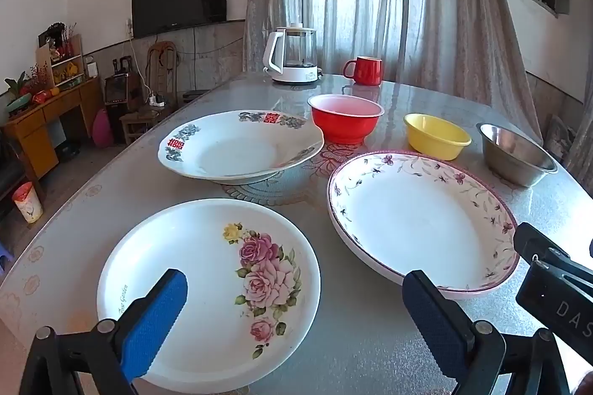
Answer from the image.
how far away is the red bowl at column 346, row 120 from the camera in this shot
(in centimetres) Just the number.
33.0
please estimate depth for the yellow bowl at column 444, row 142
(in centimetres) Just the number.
31.6
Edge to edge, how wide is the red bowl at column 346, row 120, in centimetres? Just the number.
9.1
